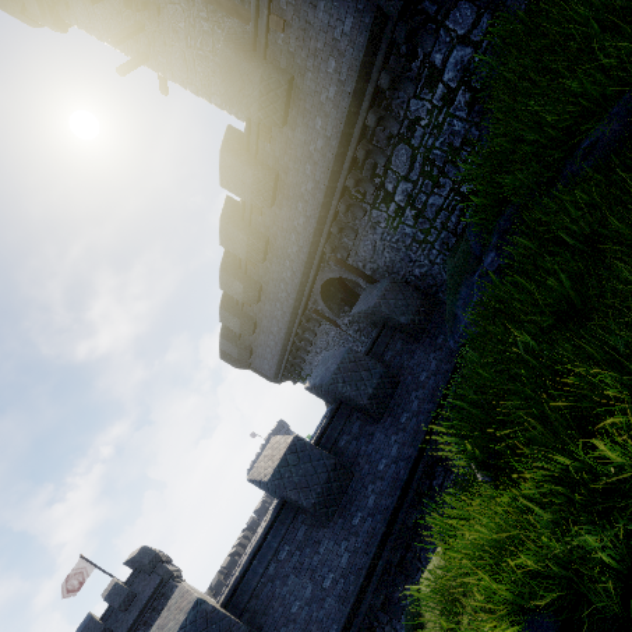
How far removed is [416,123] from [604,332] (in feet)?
25.9

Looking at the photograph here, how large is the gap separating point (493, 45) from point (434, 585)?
9.98 meters

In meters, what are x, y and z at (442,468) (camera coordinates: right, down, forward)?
(3.62, 4.33, 12.38)

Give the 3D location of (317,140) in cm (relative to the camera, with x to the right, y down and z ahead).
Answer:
(6, -461, 1198)

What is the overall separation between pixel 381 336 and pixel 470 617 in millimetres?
8929

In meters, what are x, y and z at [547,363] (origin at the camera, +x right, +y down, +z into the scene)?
(2.72, 0.56, 5.12)

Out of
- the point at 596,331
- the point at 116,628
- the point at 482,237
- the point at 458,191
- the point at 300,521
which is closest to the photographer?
the point at 596,331

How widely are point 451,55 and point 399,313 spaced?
672cm

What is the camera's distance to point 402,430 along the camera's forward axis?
1219 centimetres

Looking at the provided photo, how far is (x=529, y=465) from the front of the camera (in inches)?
181

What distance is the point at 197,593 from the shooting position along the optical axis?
9314 mm

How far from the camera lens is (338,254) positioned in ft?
51.3

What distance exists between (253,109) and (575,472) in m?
10.8

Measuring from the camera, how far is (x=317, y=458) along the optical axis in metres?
10.9

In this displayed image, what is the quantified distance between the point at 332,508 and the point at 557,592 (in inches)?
277

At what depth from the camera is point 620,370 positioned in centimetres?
440

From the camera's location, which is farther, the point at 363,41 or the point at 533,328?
the point at 363,41

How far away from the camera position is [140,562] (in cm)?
3342

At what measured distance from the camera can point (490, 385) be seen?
5.91 metres

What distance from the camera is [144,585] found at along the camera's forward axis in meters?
33.1

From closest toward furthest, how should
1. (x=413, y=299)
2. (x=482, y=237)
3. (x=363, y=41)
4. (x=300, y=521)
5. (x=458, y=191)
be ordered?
(x=482, y=237) → (x=363, y=41) → (x=300, y=521) → (x=458, y=191) → (x=413, y=299)

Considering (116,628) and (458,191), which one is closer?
(458,191)

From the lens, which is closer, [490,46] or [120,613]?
[490,46]
